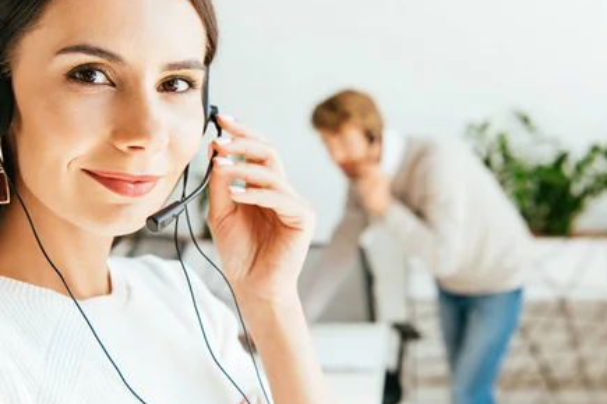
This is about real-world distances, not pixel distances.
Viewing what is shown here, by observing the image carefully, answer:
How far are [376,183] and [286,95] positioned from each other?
150 centimetres

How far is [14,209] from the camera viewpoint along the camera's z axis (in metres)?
0.75

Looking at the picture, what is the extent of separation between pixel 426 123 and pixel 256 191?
10.6 ft

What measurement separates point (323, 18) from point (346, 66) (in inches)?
9.0

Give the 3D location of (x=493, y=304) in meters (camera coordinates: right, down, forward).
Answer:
(0.57, 0.31, 2.75)

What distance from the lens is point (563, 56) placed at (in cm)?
393

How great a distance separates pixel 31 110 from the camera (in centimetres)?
70

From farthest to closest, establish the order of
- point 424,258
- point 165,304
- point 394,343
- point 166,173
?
1. point 394,343
2. point 424,258
3. point 165,304
4. point 166,173

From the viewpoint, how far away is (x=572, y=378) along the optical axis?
3.73m

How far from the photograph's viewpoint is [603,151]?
3.72m

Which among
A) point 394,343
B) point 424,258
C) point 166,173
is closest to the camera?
point 166,173

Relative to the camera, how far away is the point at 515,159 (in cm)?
369

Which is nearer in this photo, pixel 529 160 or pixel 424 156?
pixel 424 156

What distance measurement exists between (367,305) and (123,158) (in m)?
2.16

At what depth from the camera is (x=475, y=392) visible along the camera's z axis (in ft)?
9.13

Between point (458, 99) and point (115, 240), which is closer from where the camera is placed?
point (115, 240)

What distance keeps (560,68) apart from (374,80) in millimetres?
799

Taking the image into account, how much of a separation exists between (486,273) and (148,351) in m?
2.06

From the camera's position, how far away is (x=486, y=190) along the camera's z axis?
2.74 meters

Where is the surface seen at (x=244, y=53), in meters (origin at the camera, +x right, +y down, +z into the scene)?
(-0.25, -0.65, 3.98)

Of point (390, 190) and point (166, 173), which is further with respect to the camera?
point (390, 190)

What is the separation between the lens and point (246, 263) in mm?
875

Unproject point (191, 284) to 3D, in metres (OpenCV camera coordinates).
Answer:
(-0.11, 0.08, 0.92)
